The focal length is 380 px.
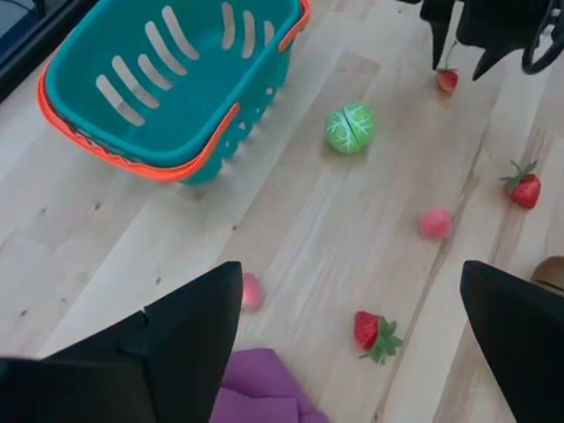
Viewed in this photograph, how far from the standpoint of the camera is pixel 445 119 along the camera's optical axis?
0.413 m

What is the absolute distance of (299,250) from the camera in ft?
1.200

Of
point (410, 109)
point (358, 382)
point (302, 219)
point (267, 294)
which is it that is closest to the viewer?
point (358, 382)

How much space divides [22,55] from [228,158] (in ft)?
0.837

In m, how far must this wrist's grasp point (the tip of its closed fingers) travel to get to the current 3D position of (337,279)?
0.252

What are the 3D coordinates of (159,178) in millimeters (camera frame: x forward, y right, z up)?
(314, -96, 27)

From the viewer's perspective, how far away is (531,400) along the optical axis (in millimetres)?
72

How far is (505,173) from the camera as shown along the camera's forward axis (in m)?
0.383

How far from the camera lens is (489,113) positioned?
41.2 centimetres

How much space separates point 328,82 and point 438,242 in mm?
220

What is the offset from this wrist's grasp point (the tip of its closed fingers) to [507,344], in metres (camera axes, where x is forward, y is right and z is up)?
(-0.027, 0.029, -0.010)

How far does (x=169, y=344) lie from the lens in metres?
0.068

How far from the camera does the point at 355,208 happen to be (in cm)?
37.9

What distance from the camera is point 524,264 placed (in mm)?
346

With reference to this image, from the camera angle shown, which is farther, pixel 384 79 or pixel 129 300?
pixel 384 79

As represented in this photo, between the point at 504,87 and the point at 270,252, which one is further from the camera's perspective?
the point at 504,87

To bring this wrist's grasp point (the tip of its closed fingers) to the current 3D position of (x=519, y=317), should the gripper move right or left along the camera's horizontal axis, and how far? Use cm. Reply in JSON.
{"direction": "right", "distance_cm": 2.9}

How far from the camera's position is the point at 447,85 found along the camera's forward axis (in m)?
0.418

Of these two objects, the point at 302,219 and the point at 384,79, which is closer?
the point at 302,219

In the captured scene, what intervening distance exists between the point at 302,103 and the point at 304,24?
0.301 ft

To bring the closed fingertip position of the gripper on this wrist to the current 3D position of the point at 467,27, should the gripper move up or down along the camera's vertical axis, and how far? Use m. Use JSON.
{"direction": "up", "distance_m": 0.164}

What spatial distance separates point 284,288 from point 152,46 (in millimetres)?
293

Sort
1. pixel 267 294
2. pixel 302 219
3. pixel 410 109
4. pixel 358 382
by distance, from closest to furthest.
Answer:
pixel 358 382 < pixel 267 294 < pixel 302 219 < pixel 410 109

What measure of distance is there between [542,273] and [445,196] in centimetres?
11.3

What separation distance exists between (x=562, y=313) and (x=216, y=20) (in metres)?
0.465

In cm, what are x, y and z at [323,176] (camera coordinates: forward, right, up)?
(39.4, 4.4, 3.6)

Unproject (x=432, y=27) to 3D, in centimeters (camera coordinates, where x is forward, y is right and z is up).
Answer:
(35.4, 14.6, 17.8)
